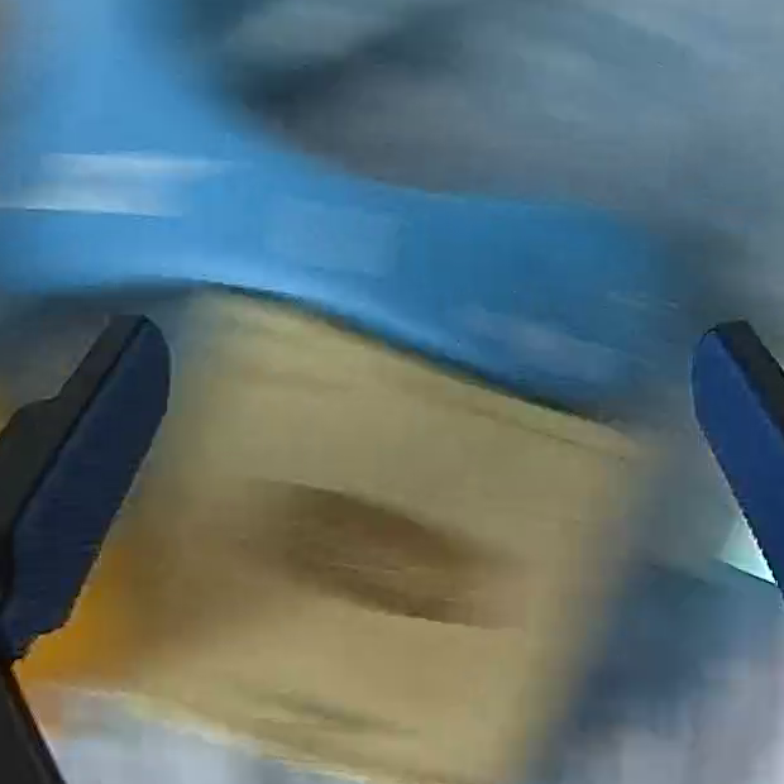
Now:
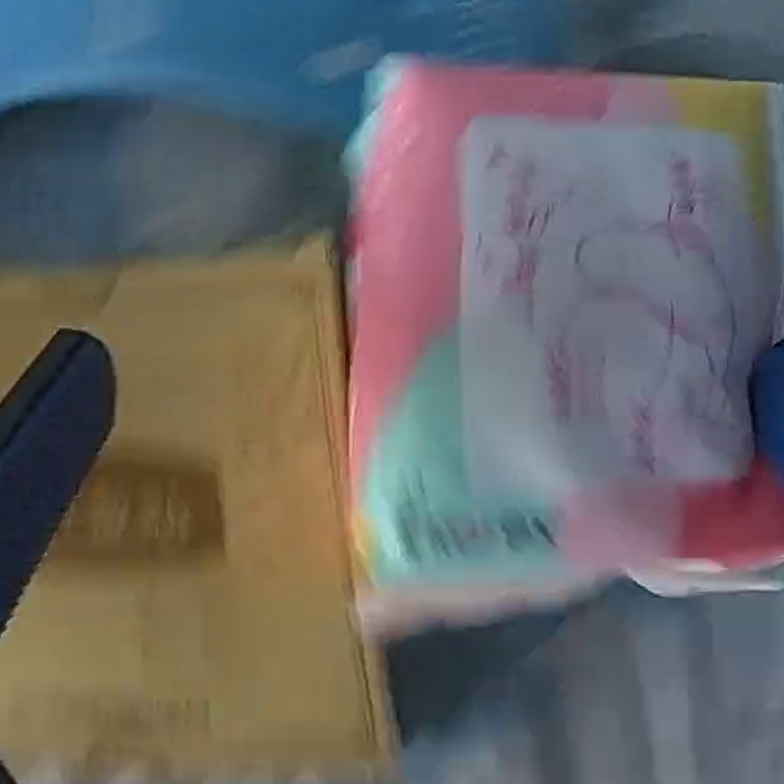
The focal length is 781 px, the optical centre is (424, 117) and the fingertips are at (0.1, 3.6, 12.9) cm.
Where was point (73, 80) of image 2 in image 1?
[250, 278]
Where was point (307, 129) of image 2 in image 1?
[463, 361]
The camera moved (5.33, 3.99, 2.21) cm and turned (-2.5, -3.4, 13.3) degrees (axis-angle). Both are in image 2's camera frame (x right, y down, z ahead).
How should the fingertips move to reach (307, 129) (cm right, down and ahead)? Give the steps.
Match in image 1: (463, 361)
Lens distortion: small
Without the rotation = (463, 361) rotated by (2.5, 3.4, -13.3) degrees = (559, 305)
Shift in x = 559 − 307 = 252 px
Pixels from centre = 559 − 424 = 135 px
Depth = (focal length × move right − pixels from centre × move ahead) / shift = (781 × 5.33 − 135 × 2.21) / 252 = (4162.73 − 298.35) / 252 = 3864.38 / 252 = 15.3 cm
Right of the camera = (x − centre x) × depth / focal length = (307 − 424) × 15.3 / 781 = -2.3 cm
Down from the camera = (y − centre y) × depth / focal length = (129 − 117) × 15.3 / 781 = 0.2 cm
From the fingertips = (right, down, depth) − fingertips = (-2.3, 0.2, 15.3) − (0.1, 3.6, 12.9) = (-2.4, -3.4, 2.4) cm
Between the fingers? no
